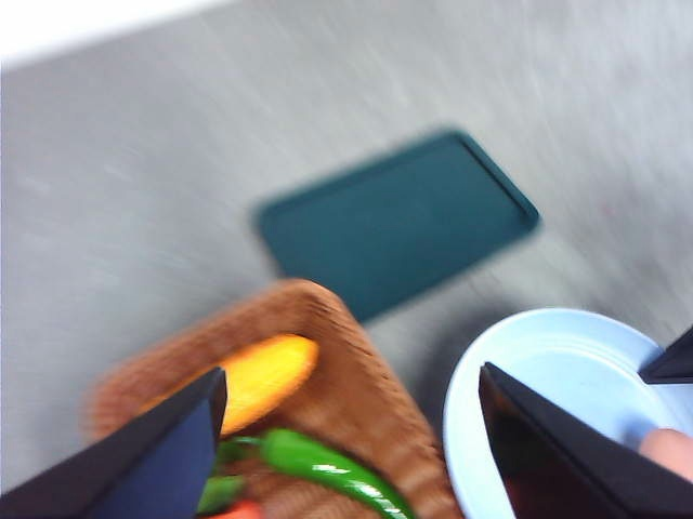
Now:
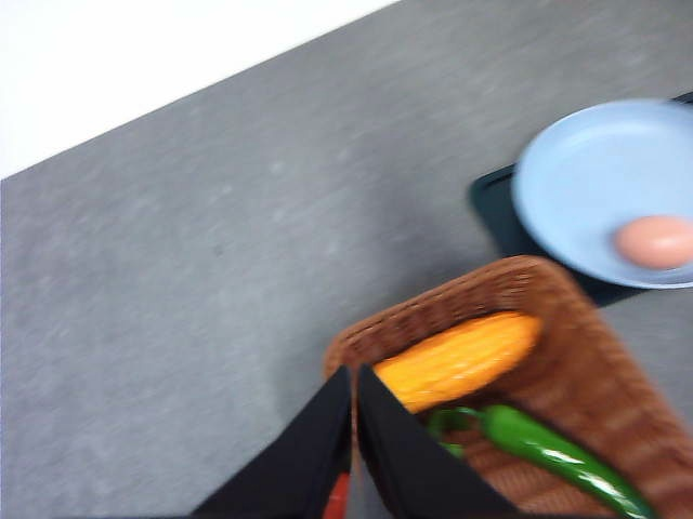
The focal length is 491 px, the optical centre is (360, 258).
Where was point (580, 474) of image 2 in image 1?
[347, 482]
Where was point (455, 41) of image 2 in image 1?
[239, 63]
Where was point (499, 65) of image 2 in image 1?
[282, 92]
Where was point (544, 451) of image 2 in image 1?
[317, 467]
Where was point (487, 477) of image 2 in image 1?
[268, 501]
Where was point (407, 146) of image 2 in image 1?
[190, 166]
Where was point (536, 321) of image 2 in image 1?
[312, 342]
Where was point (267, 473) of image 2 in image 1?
on the gripper
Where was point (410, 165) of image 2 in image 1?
[193, 186]
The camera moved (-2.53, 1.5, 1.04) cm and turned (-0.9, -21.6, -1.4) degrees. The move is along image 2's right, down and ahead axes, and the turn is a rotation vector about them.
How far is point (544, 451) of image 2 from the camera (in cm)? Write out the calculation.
In image 1: (317, 467)
Lens distortion: small
Without the rotation = (317, 467) rotated by (0.9, 21.6, 1.4) degrees = (501, 467)
Shift in x = 501 − 544 = -43 px
Pixels from centre = 501 − 360 = 141 px
Depth = (focal length × move right − pixels from centre × move ahead) / shift = (491 × (-2.53) − 141 × 1.04) / (-43) = (-1242.23 − 146.64) / (-43) = -1388.87 / (-43) = 32.3 cm
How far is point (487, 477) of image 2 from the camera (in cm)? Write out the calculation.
In image 1: (268, 501)
Lens distortion: small
Without the rotation = (268, 501) rotated by (0.9, 21.6, 1.4) degrees = (449, 491)
Shift in x = 449 − 487 = -38 px
Pixels from centre = 449 − 360 = 89 px
Depth = (focal length × move right − pixels from centre × move ahead) / shift = (491 × (-2.53) − 89 × 1.04) / (-38) = (-1242.23 − 92.56) / (-38) = -1334.79 / (-38) = 35.1 cm
